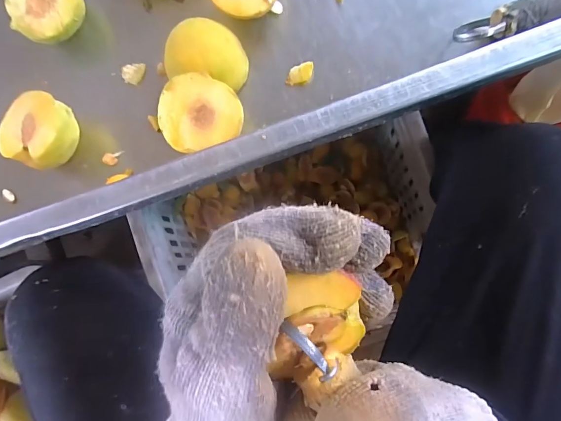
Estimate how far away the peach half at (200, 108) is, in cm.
30.3
